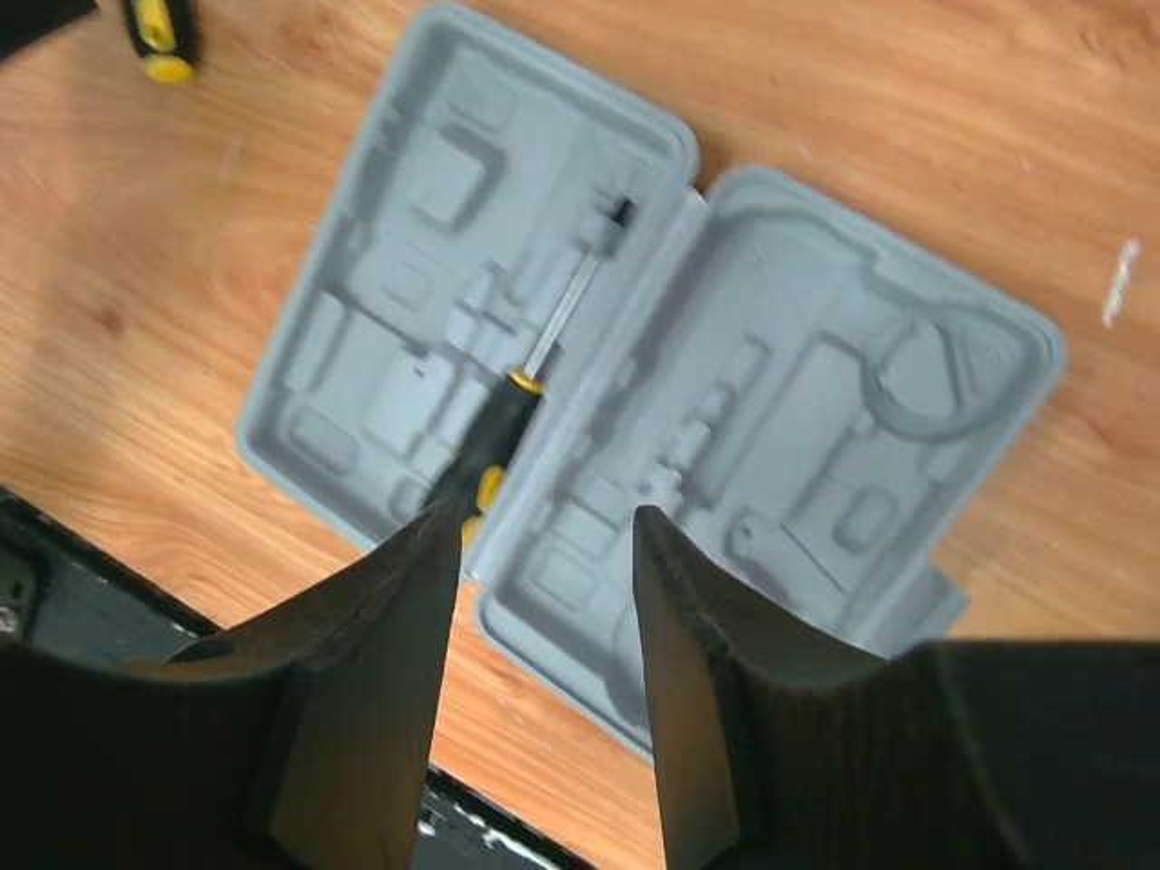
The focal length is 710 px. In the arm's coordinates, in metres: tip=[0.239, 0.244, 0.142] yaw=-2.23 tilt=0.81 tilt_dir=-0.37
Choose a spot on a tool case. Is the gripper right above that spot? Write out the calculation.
Tool case: at (780, 376)
Going straight down, the gripper lands at: (647, 451)
Error right in the image ~ 0.047 m
Error up in the image ~ 0.029 m
Image right, in the arm's axes = (cos(yaw), sin(yaw)) = (cos(-2.23), sin(-2.23)) = (-0.612, -0.790)
Image up, in the arm's axes = (-sin(yaw), cos(yaw)) = (0.790, -0.612)
Move = error right * image right + error up * image up = 0.047 * (-0.612, -0.790) + 0.029 * (0.790, -0.612) = (-0.006, -0.055) m
Target = tip + move = (0.239, 0.244) + (-0.006, -0.055) = (0.233, 0.189) m
Distance to move = sqrt((-0.006)**2 + (-0.055)**2) = 0.055 m
Lined up (within 0.02 m)? 0.055 >= 0.02, so no
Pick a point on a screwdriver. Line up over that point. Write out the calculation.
Screwdriver: at (468, 481)
Going straight down, the gripper lands at: (647, 451)
Error right in the image ~ -0.064 m
Error up in the image ~ -0.012 m
Image right, in the arm's axes = (cos(yaw), sin(yaw)) = (cos(-2.23), sin(-2.23)) = (-0.612, -0.790)
Image up, in the arm's axes = (-sin(yaw), cos(yaw)) = (0.790, -0.612)
Move = error right * image right + error up * image up = -0.064 * (-0.612, -0.790) + (-0.012) * (0.790, -0.612) = (0.030, 0.058) m
Target = tip + move = (0.239, 0.244) + (0.030, 0.058) = (0.269, 0.302) m
Distance to move = sqrt(0.030**2 + 0.058**2) = 0.065 m
Lined up to begin with (within 0.02 m)? 0.065 >= 0.02, so no
